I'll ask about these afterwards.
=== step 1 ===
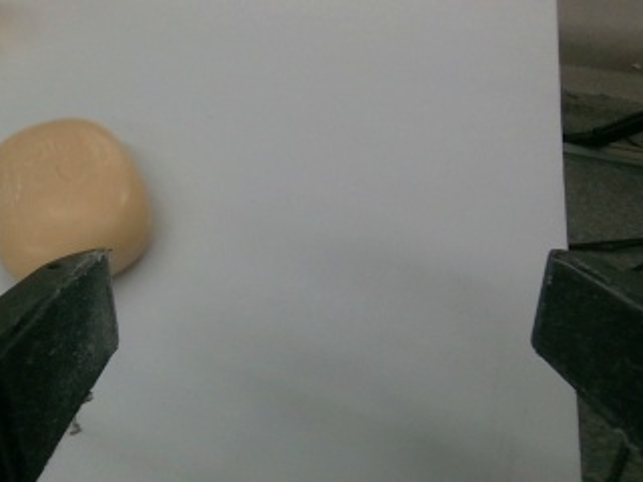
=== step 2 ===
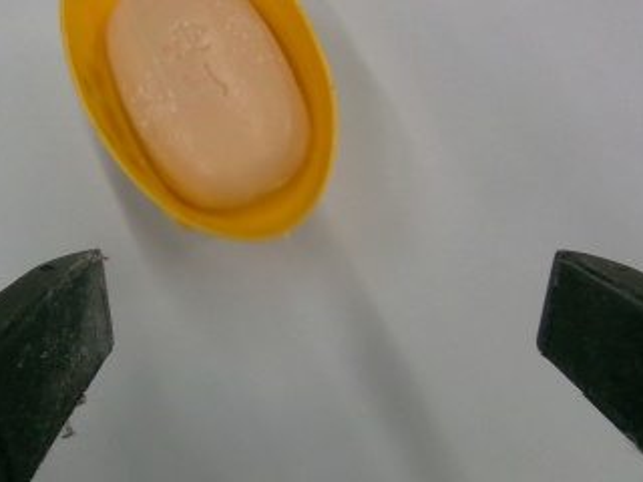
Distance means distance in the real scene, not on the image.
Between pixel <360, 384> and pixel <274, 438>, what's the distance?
3.8 cm
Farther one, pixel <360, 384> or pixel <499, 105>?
Pixel <499, 105>
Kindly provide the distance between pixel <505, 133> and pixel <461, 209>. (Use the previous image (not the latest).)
5.6 cm
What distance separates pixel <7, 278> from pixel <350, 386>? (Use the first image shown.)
13.1 cm
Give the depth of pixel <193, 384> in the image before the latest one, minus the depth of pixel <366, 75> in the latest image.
-6.9 cm
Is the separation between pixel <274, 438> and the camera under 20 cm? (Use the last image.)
Yes
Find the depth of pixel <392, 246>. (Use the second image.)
18.1 cm
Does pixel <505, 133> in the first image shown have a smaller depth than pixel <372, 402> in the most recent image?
No
